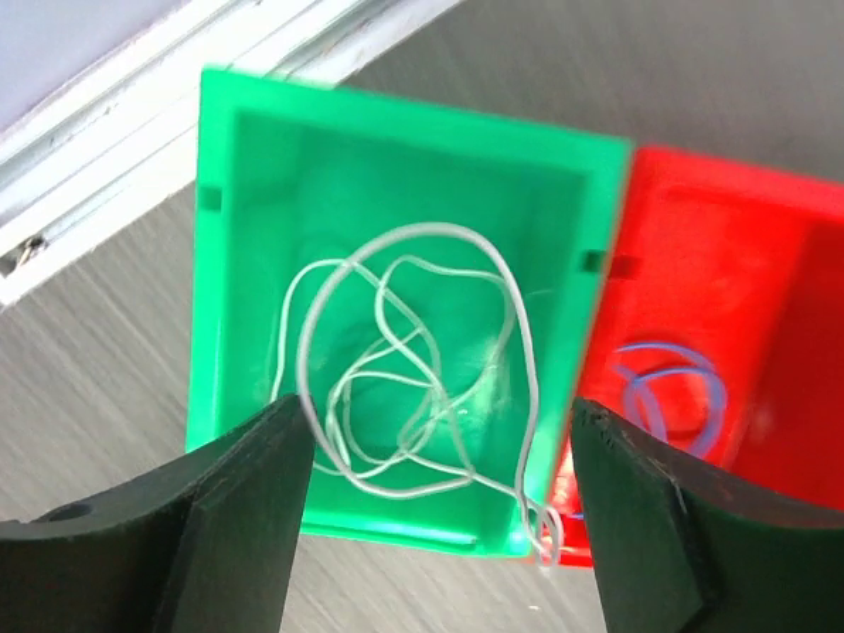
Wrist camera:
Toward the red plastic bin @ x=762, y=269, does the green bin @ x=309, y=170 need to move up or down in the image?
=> down
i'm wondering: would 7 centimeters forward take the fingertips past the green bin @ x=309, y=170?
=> No.
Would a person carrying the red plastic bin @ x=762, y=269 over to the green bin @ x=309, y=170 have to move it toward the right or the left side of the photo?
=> left
